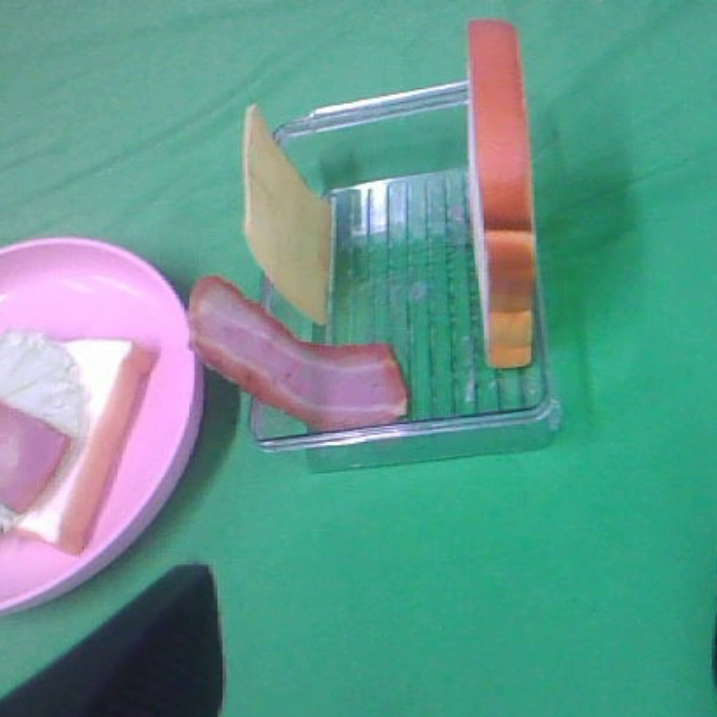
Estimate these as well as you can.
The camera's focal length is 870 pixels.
Q: With pixel columns counted from the left edge, is the centre column minus the green cloth at (468, 640)'s column positive or negative?
A: Negative
Q: Hit the green cloth at (468, 640) sideways toward the farthest side edge of the frame. Which way is that, right or left?
A: Left
